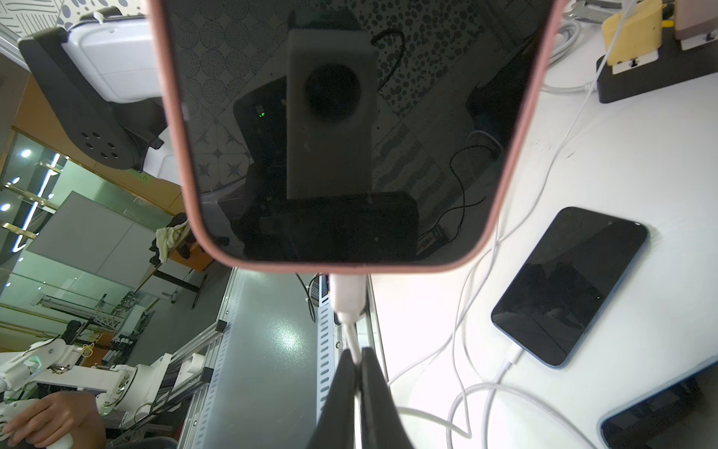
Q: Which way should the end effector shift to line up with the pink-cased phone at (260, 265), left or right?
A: left
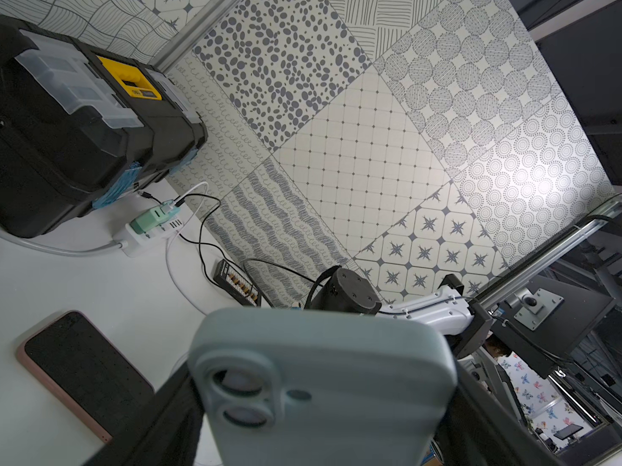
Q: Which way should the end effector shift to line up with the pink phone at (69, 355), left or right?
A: left
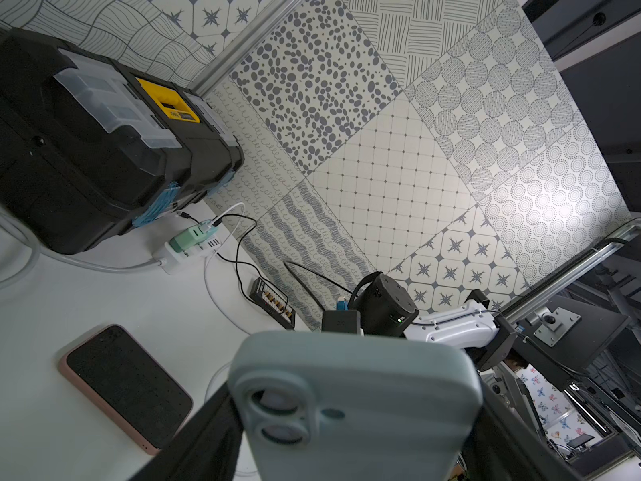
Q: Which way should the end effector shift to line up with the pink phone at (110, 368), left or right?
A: left
